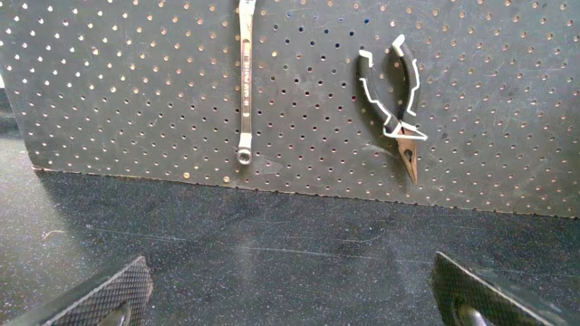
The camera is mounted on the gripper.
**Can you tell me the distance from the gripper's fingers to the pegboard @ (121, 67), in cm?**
The fingertips are 32.2 cm from the pegboard.

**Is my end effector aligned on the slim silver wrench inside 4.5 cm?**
No

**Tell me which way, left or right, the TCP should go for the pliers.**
Going by the photo, right.

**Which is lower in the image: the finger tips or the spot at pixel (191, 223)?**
In the image, the finger tips appear lower than the spot at pixel (191, 223).

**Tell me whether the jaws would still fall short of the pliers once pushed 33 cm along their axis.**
No

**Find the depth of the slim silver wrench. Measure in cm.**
I'd say 34.0 cm.

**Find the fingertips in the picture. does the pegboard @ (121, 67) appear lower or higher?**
The pegboard @ (121, 67) is higher in the picture.

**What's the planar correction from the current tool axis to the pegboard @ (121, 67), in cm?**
Move 19.6 cm to the left and 2.5 cm up.

